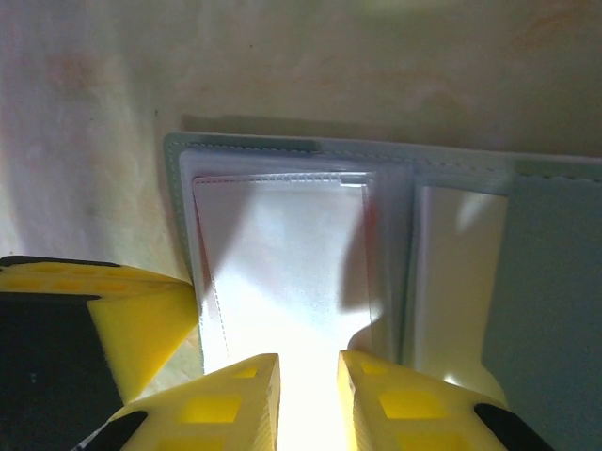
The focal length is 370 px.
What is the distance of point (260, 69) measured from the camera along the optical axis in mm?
97

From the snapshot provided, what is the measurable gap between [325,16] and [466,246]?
0.192ft

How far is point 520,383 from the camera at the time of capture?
0.071 m

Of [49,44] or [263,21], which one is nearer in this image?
[263,21]

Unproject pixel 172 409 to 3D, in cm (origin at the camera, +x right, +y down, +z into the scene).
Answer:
(-2.3, 3.3, 6.5)

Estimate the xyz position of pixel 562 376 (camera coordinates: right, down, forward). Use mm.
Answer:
(47, 27, 66)

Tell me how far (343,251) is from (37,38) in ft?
0.606

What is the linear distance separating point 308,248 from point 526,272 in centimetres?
4.5

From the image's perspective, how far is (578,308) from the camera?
0.062 m

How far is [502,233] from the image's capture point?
6.7 cm

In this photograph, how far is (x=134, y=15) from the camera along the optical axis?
122 mm

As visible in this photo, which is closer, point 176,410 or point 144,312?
point 176,410

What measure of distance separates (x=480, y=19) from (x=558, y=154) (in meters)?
0.028

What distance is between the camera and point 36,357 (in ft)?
0.327

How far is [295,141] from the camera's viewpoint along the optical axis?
0.094 metres

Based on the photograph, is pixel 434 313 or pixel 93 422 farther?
pixel 93 422

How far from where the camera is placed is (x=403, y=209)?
7.5 centimetres
